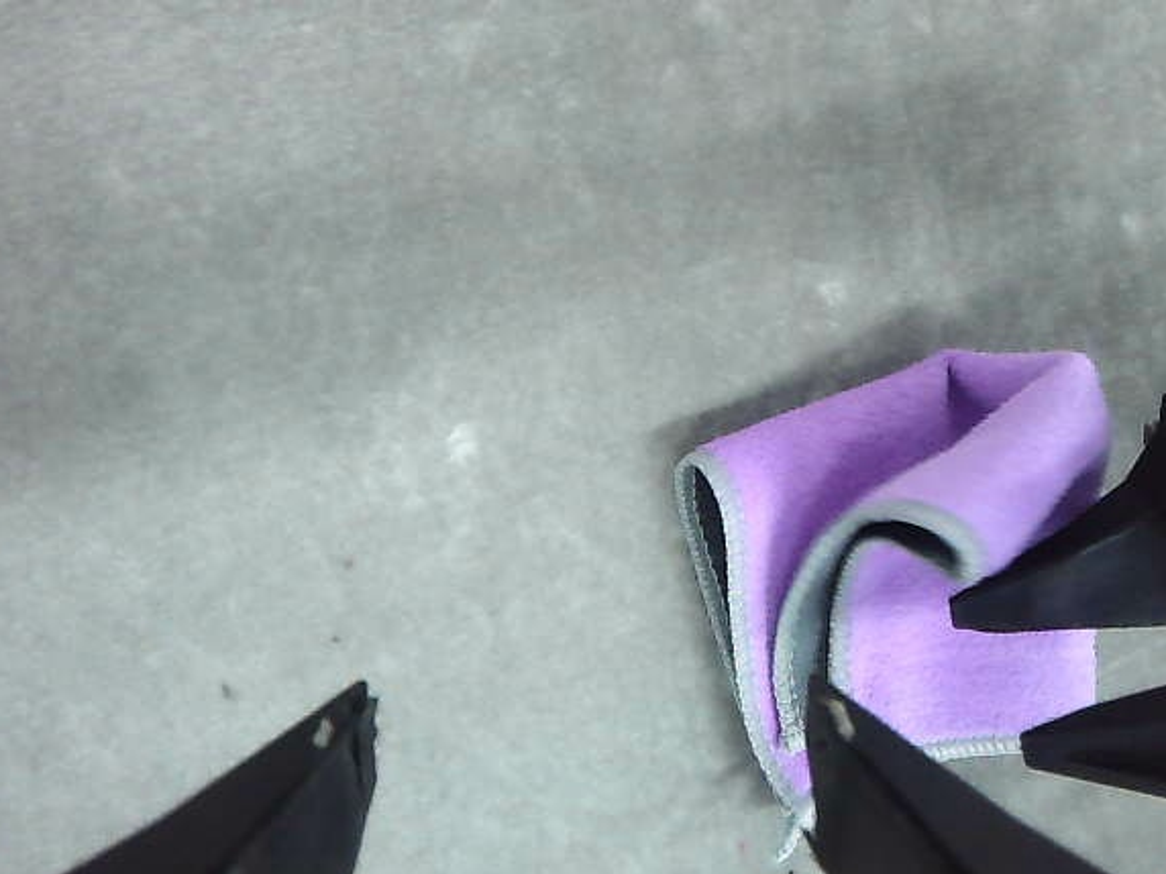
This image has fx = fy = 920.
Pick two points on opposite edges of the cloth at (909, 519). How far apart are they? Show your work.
Real size ≈ 12.9 cm
Edge pixels: (867, 383), (983, 754)
Size in pixels = √((983 − 867)² + (754 − 383)²) = 389 px
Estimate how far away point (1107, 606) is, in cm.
22.1
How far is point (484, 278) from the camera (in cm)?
25.5
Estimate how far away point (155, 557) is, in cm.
23.0
